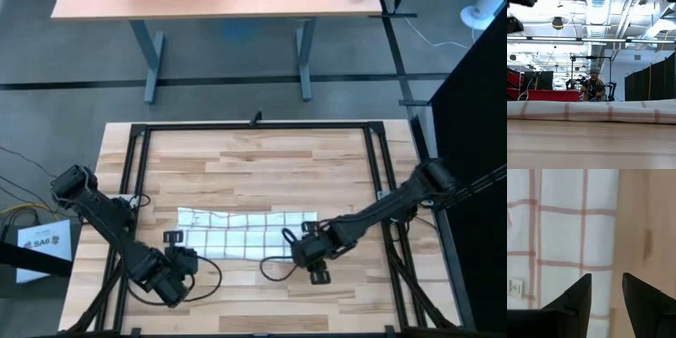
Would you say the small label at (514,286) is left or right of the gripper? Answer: left
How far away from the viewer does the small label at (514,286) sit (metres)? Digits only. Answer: 0.219
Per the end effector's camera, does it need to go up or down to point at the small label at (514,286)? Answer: down
